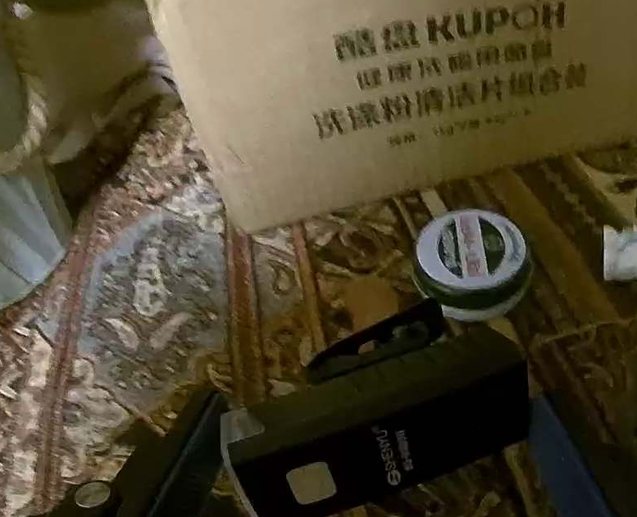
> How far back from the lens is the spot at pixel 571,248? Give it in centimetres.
That's 20 cm.
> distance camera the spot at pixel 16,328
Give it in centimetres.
The spot at pixel 16,328 sits about 25 cm away.
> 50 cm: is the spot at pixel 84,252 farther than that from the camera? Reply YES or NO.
NO.
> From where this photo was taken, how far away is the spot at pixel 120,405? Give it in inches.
The spot at pixel 120,405 sits about 8 in away.
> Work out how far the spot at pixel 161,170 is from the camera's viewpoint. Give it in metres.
About 0.33 m.
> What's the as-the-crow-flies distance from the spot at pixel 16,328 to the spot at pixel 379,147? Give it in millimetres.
They're about 224 mm apart.
